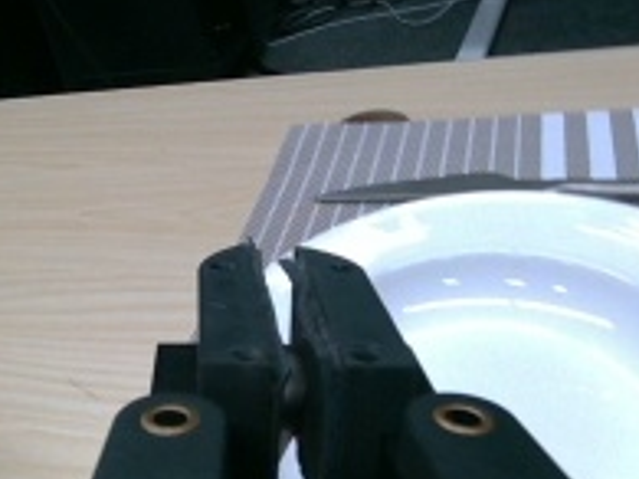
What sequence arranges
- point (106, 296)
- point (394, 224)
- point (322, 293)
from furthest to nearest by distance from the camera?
point (106, 296) > point (394, 224) > point (322, 293)

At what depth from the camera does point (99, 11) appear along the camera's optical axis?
1763 mm

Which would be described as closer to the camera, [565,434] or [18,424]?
[565,434]

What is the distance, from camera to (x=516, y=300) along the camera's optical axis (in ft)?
1.00

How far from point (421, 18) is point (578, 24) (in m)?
0.41

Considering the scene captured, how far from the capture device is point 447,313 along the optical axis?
0.31 m

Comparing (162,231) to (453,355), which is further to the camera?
(162,231)

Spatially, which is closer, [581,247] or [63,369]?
[581,247]

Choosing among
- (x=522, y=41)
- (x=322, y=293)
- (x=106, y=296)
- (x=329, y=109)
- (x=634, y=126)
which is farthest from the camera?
(x=522, y=41)

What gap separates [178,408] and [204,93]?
1.639 feet

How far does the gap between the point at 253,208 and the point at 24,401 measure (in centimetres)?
16.6

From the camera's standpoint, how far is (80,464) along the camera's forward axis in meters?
0.29

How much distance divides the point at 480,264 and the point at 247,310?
23.1cm

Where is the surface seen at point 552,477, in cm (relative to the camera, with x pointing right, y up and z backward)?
(2.0, -2.0, -6.4)

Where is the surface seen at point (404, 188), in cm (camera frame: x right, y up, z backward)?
(4.4, 2.7, -39.5)

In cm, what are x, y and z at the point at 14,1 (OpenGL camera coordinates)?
(-75.2, 59.0, -168.2)

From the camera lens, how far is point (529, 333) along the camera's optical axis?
29.7 cm

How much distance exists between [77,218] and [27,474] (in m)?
0.20

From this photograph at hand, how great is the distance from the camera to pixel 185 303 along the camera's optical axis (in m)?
0.36

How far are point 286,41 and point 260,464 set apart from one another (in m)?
2.17

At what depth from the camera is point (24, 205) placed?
1.538 ft

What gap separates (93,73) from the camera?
1.88 meters

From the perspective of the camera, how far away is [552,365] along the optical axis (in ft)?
0.93
